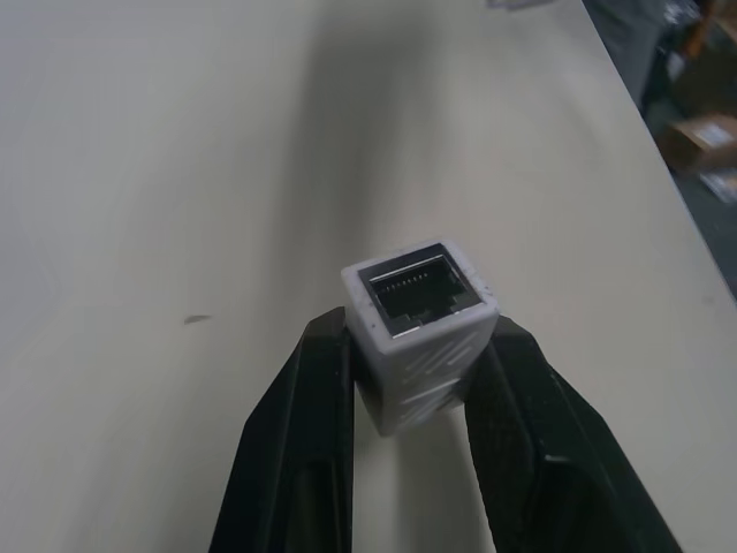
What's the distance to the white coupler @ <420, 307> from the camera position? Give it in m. 0.07 m
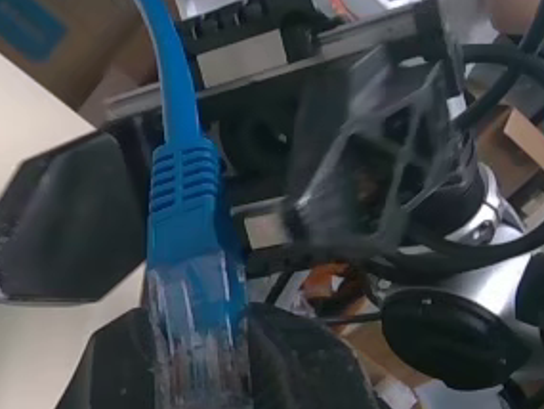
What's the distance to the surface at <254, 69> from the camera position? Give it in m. 0.17 m
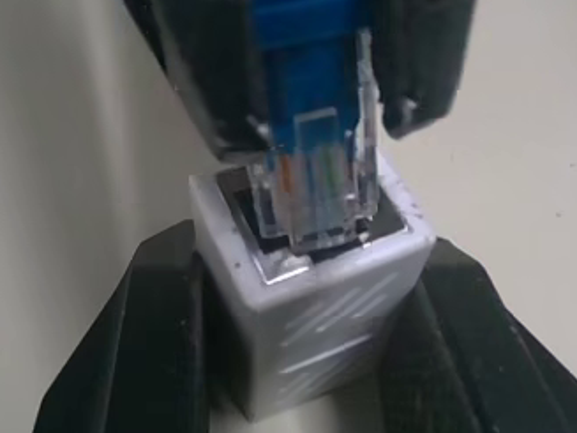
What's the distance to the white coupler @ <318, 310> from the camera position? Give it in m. 0.07 m
